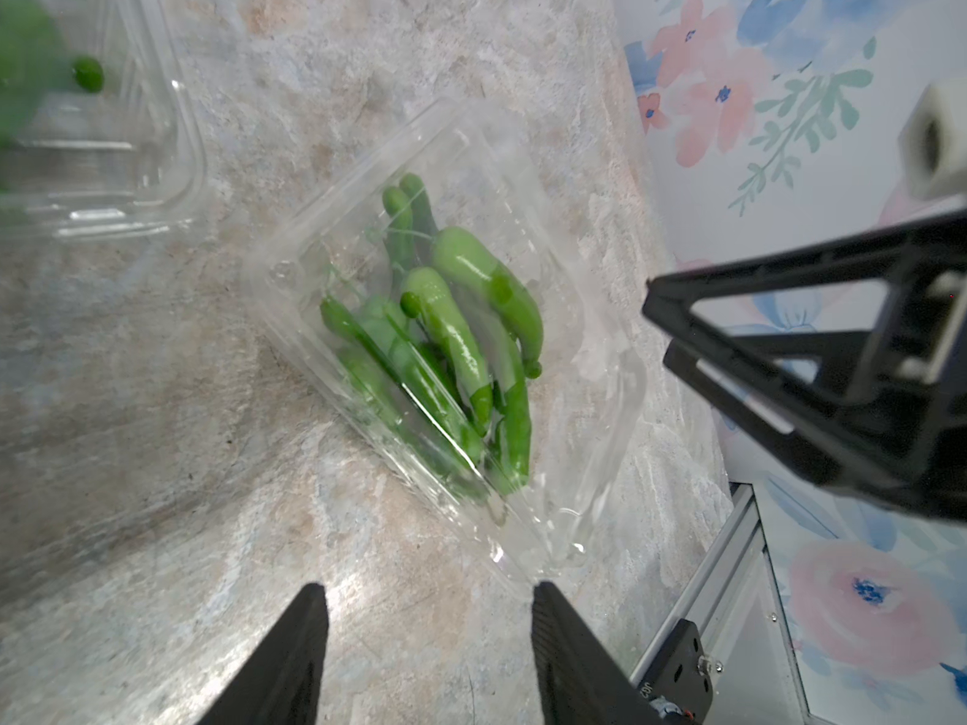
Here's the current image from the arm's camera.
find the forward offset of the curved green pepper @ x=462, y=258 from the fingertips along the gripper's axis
124 mm
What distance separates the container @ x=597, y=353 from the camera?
314 mm
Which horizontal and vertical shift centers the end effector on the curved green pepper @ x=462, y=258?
14 mm to the right and 44 mm up
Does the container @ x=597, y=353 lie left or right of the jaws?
Right
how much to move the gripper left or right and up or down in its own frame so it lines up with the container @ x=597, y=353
127 mm to the right and 47 mm down
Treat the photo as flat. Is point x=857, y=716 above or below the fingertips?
Below
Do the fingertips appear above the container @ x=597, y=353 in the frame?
No
